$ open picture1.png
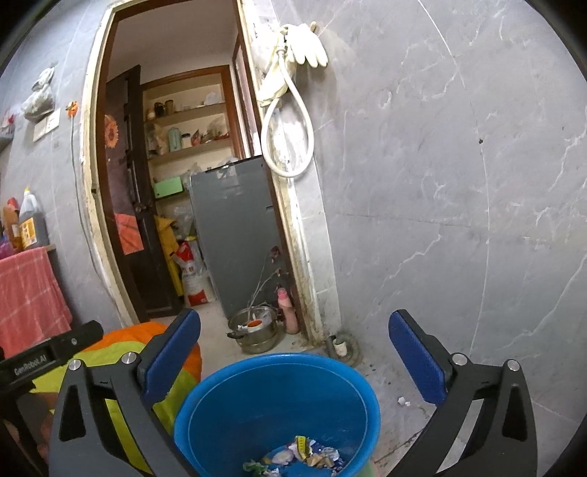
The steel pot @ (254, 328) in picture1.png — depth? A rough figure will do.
The distance from the camera to the steel pot @ (254, 328) in picture1.png is 0.92 m.
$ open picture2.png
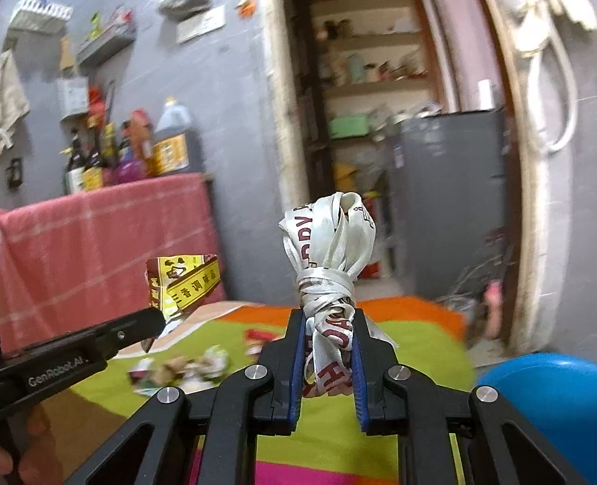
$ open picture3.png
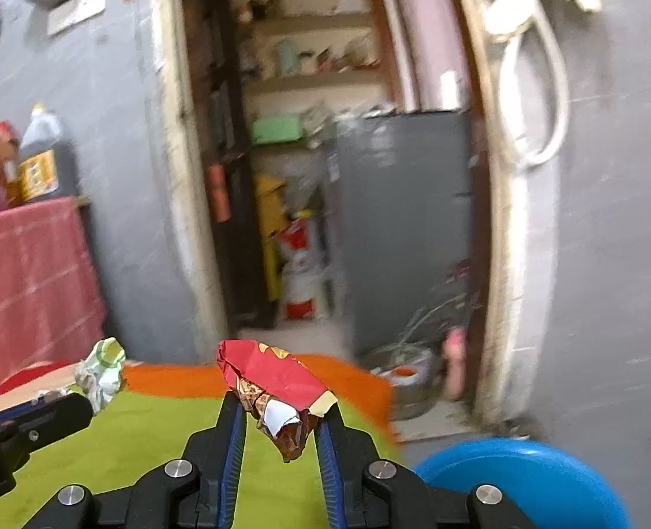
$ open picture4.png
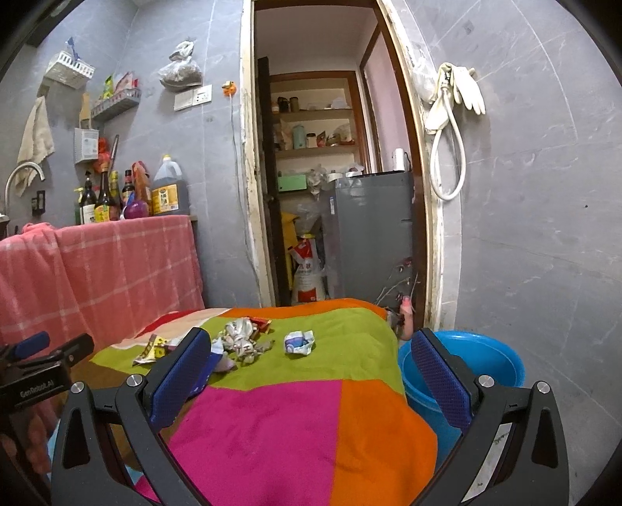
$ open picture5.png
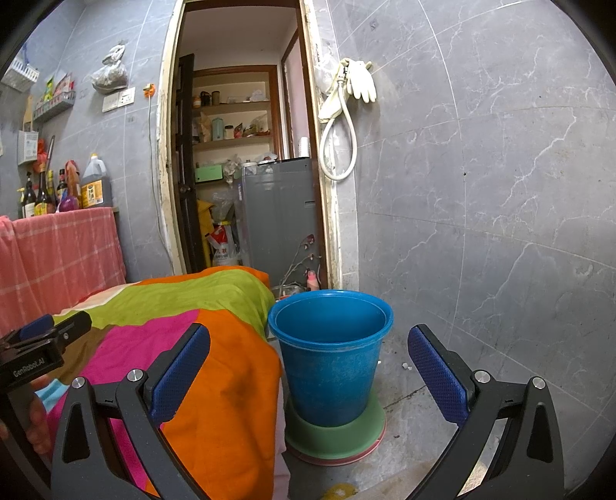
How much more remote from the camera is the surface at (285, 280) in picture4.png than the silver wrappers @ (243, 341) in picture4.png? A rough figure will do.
Measured from the camera, the surface at (285, 280) in picture4.png sits behind the silver wrappers @ (243, 341) in picture4.png by 1.41 m.
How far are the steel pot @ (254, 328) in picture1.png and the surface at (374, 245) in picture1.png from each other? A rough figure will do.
The segment joining the steel pot @ (254, 328) in picture1.png and the surface at (374, 245) in picture1.png has a length of 0.63 m.
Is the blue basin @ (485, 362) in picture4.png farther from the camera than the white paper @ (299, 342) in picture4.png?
yes
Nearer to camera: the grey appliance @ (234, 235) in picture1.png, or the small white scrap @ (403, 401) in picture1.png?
Out of the grey appliance @ (234, 235) in picture1.png and the small white scrap @ (403, 401) in picture1.png, closest to the camera is the small white scrap.
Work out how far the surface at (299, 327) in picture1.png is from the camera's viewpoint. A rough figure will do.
The depth at the surface at (299, 327) in picture1.png is 1.02 m.
